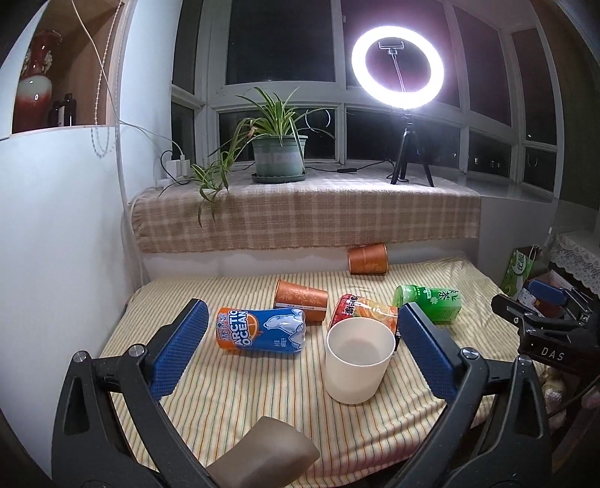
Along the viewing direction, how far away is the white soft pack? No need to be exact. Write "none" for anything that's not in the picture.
none
Of the point at [283, 82] and the point at [127, 264], which lies nearer to the camera?
The point at [127, 264].
please estimate depth for the point at [435, 78]
No need to be exact.
44cm.
Depth to the potted plant, please. No need to be exact. Write "none" for anything that's not in the picture.
53cm.
